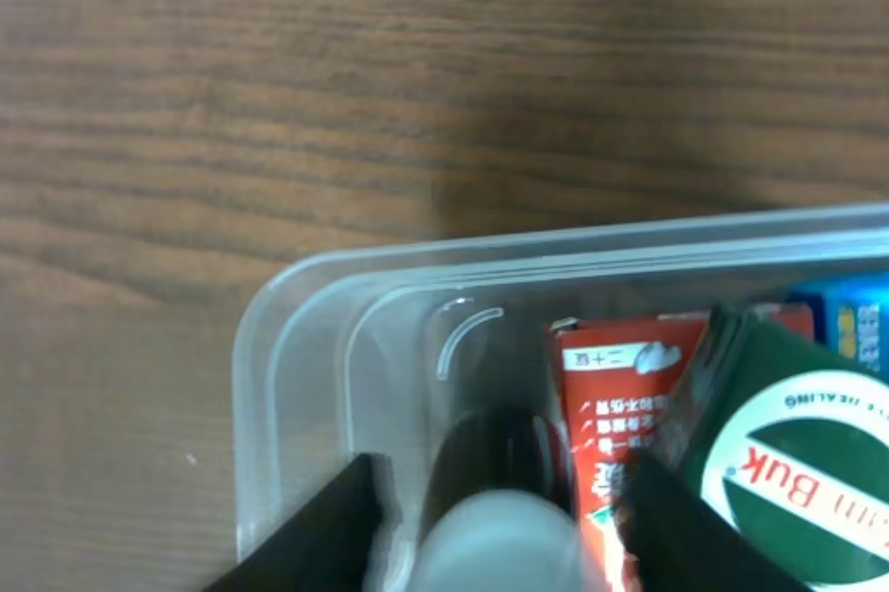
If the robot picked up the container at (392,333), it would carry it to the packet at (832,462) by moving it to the right in the frame.
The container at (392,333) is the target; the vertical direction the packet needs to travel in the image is up.
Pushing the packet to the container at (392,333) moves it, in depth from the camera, farther
